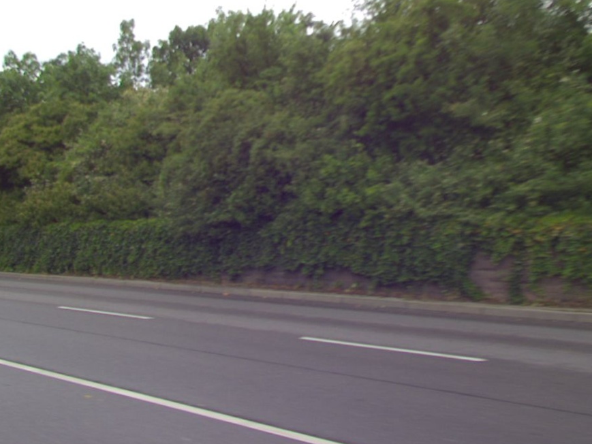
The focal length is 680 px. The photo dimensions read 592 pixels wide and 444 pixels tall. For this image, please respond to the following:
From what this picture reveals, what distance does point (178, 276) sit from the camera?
1628 cm

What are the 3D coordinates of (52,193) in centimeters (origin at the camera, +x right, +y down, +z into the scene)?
(-789, -88, 2172)

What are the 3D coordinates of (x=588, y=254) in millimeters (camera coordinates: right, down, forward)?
(4453, 477, 10542)

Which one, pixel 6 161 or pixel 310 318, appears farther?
pixel 6 161

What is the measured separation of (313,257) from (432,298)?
2.76 m

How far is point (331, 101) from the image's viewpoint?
16083 mm

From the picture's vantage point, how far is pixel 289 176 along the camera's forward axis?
14646 millimetres

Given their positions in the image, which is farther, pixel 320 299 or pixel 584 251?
pixel 320 299

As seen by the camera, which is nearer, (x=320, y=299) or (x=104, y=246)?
(x=320, y=299)

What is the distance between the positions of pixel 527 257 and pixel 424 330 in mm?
2719

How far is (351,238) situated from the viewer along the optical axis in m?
13.3

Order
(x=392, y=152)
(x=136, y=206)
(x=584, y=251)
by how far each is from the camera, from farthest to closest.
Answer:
(x=136, y=206) → (x=392, y=152) → (x=584, y=251)

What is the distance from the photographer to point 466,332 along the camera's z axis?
9.29 m

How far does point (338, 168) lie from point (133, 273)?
6498 millimetres

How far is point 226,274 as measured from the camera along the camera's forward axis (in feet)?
50.5

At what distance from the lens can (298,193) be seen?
553 inches

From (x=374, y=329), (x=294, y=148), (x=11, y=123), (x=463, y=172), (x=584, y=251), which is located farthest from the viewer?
(x=11, y=123)

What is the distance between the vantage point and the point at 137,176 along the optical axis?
1881cm

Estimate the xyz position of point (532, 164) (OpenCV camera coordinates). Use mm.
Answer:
(3853, -910, 11249)

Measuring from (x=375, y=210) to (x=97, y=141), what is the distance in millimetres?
10926

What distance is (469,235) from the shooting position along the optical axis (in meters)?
11.7

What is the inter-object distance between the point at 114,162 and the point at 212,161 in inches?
217

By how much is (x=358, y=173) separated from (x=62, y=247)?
10167mm
